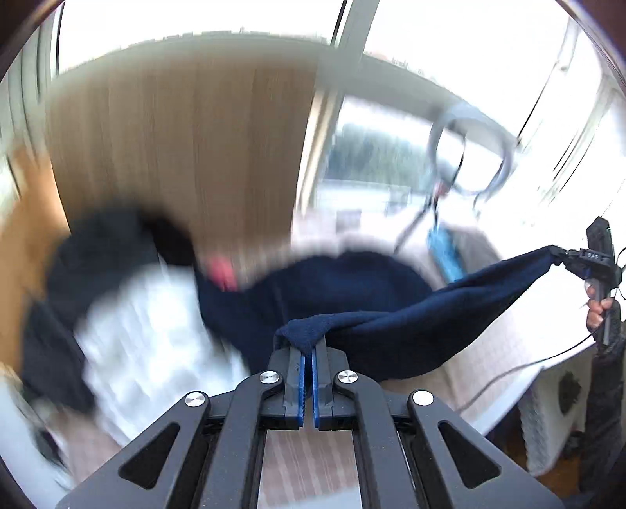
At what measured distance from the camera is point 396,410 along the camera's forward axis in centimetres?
6.4

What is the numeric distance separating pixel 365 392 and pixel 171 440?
0.064 meters

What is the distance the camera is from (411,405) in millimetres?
62

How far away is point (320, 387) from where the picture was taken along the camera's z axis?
7.5 cm

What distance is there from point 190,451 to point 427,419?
6.7cm

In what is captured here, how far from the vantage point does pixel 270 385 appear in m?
0.073

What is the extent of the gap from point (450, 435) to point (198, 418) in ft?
0.250

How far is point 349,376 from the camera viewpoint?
7.7 cm

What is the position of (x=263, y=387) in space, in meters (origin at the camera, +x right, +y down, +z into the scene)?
(-0.015, 0.041, 0.072)

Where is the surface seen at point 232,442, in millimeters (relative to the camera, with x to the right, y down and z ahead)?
(-20, 46, 48)

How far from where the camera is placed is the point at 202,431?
5.5 centimetres

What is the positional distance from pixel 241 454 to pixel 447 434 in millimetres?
59

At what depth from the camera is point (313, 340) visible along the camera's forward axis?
102 millimetres

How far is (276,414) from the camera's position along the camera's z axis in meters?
0.065

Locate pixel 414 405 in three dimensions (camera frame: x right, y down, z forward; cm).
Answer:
(3.3, 4.4, 6.1)

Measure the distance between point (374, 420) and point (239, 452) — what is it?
38 millimetres

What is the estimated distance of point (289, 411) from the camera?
6.6 centimetres

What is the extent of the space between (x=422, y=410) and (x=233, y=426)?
0.183 feet
